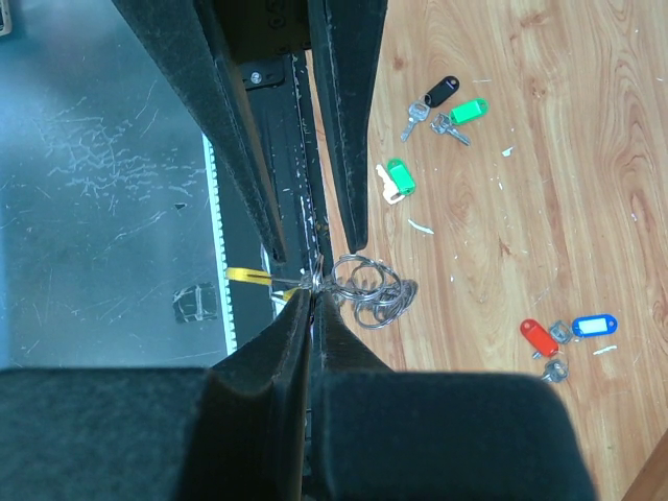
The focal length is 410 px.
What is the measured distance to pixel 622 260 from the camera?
1.514ft

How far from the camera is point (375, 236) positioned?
0.498m

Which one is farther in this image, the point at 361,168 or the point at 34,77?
the point at 34,77

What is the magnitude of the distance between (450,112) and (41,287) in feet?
1.911

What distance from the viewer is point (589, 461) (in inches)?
17.74

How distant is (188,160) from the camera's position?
1.742ft

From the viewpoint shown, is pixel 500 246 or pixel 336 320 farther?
pixel 500 246

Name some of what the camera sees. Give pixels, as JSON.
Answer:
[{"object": "rings", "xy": [374, 292]}]

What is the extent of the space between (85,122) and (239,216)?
261 millimetres

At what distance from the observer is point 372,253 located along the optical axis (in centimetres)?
49.7

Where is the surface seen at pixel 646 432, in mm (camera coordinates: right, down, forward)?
(350, 205, 446)

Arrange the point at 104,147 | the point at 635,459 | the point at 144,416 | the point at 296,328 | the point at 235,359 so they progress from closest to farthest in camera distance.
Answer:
1. the point at 144,416
2. the point at 235,359
3. the point at 296,328
4. the point at 635,459
5. the point at 104,147

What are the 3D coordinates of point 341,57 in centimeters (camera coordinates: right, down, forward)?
(0.3, -4.8, 10.1)

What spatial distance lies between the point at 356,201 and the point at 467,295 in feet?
1.292

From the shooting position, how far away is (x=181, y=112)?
53.8 cm

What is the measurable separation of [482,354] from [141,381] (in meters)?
0.494

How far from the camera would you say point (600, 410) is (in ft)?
1.486

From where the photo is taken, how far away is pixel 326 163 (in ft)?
1.682
